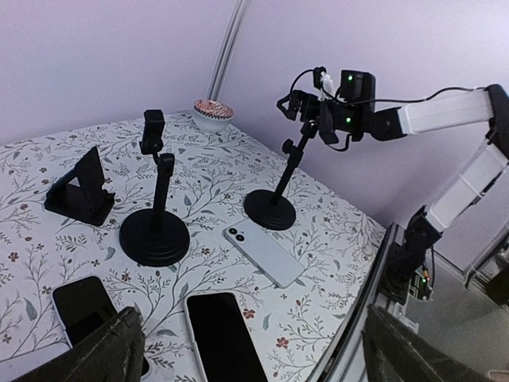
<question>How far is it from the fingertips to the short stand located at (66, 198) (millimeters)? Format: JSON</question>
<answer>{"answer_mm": 431}</answer>
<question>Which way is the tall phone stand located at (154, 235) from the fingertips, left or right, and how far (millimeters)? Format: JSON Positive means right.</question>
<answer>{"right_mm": -148}</answer>
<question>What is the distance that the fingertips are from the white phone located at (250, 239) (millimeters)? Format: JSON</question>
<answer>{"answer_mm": 380}</answer>
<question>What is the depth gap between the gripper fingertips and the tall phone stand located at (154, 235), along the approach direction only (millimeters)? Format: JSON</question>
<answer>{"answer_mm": 255}</answer>
